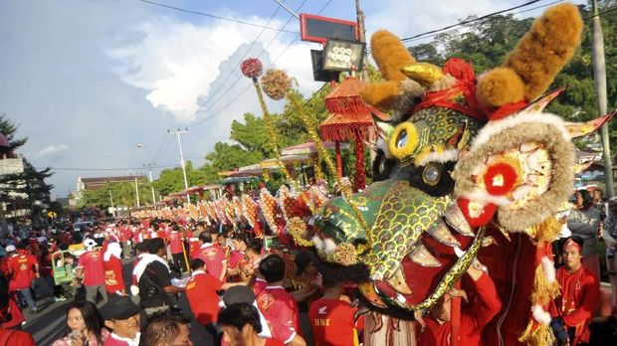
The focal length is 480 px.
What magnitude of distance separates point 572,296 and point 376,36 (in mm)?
2868

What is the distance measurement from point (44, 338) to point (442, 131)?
9256 mm

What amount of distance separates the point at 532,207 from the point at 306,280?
4.55m

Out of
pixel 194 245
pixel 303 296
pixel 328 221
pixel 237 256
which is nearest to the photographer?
pixel 328 221

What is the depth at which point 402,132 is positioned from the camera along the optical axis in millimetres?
2244

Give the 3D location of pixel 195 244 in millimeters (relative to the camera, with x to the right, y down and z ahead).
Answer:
(-2781, 1752, 11914)

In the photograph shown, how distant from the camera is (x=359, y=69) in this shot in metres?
10.2

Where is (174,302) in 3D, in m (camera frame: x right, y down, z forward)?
(-2.32, 2.25, 8.39)

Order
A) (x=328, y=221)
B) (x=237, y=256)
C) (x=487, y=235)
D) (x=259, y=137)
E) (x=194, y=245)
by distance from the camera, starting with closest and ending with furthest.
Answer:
(x=328, y=221)
(x=487, y=235)
(x=237, y=256)
(x=194, y=245)
(x=259, y=137)

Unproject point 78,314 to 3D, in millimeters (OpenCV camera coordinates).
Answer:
(-1759, 1083, 3695)

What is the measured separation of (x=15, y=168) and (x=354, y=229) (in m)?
38.2

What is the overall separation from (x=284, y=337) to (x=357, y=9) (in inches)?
337

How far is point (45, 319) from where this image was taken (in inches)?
421

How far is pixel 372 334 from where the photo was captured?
7.04ft

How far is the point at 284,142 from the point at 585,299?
2029 centimetres

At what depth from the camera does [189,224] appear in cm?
2203

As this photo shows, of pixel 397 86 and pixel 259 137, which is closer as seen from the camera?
pixel 397 86

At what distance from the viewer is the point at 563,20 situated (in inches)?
73.4

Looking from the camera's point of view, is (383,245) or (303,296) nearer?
(383,245)

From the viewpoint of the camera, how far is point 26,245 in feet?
51.5

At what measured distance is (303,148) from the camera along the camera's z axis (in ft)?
35.2

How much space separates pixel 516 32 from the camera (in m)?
35.9
